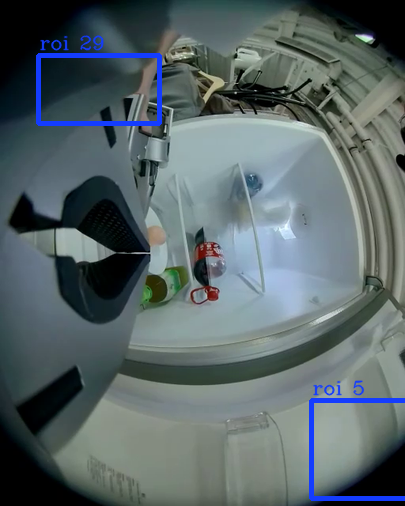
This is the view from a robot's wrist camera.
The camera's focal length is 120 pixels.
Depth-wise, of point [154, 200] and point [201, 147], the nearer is point [201, 147].
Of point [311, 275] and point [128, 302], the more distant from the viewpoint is point [311, 275].
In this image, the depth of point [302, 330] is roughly 14.4 cm.
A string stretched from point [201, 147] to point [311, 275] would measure 51.3 cm.
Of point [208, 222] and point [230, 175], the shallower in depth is point [230, 175].
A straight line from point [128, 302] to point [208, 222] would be 56.7 cm long.
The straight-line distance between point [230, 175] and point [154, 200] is 32.7 cm.
